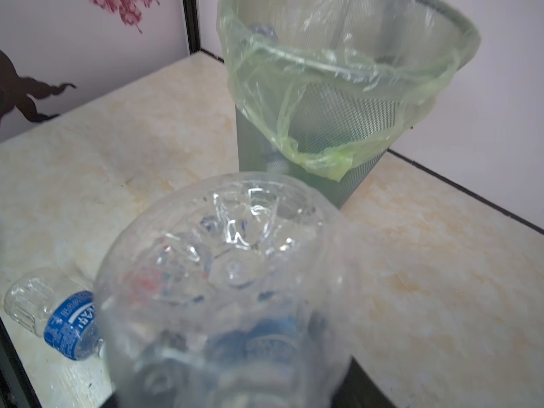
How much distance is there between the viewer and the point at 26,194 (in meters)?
0.38

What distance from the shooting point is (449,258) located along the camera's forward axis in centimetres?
43.8

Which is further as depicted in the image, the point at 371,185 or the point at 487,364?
the point at 371,185

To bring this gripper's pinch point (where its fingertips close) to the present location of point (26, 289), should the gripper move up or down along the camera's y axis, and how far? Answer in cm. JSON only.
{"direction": "down", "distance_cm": 5.4}

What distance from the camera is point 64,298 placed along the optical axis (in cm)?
26.4

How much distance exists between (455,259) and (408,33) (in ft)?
1.15

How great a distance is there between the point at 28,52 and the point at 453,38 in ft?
2.52

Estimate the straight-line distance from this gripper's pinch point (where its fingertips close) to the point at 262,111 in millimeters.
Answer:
186

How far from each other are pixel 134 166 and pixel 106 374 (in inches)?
13.19

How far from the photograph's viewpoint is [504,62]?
42.6 cm

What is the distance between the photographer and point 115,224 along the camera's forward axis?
375 millimetres

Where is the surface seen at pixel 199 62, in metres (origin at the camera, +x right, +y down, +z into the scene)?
(-0.231, -0.420, 0.685)

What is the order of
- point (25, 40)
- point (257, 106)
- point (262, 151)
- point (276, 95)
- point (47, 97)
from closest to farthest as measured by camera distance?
point (276, 95) → point (257, 106) → point (262, 151) → point (25, 40) → point (47, 97)

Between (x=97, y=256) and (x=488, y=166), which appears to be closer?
(x=97, y=256)

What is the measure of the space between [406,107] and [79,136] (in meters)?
0.61

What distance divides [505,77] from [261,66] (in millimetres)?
487

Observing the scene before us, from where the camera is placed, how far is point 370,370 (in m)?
0.33

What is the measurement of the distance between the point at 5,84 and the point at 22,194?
26.9 centimetres

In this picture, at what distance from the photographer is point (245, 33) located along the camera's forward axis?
0.19 meters

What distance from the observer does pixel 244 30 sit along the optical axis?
0.633 feet

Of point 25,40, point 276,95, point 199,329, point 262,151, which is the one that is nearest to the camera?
point 199,329

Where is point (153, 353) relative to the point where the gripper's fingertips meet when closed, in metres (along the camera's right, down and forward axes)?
(-0.083, 0.066, 0.083)

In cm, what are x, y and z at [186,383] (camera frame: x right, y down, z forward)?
(-3.0, 5.8, 7.8)

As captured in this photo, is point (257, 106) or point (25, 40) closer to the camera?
point (257, 106)

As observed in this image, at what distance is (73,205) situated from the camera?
1.252ft

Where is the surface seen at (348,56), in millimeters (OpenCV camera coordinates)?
(54, -100, 168)

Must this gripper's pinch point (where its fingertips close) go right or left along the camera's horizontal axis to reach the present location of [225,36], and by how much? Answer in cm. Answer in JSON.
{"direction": "left", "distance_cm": 3.1}
